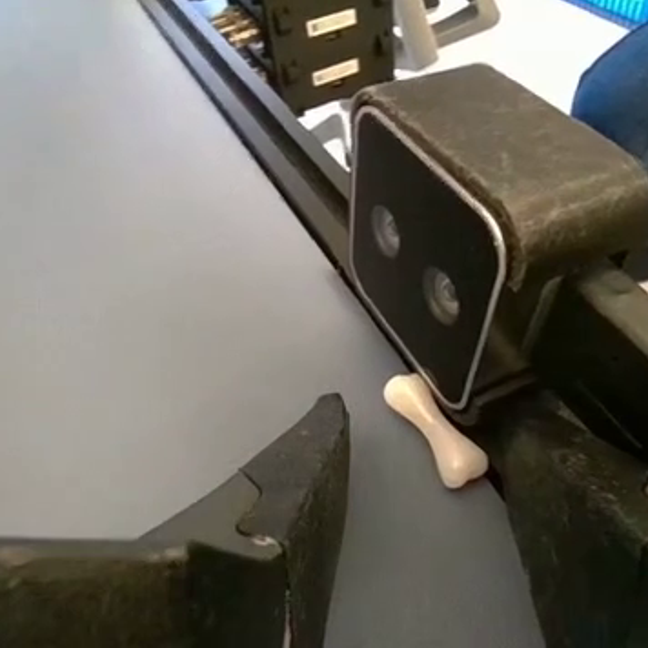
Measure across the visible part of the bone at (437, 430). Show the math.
True size ~ 2.4 cm
Edge pixels: (398, 375), (472, 480)
Size in pixels = sqrt((472 - 398)**2 + (480 - 375)**2) = 128 px
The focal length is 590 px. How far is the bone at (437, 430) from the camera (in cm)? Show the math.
Depth = focal length * true size / size in pixels = 590 * 2.4 / 128 = 11.1 cm
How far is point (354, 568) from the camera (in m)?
0.100
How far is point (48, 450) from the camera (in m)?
0.122
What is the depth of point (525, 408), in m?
0.097
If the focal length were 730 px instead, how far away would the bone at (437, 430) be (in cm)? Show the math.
Depth = focal length * true size / size in pixels = 730 * 2.4 / 128 = 13.7 cm
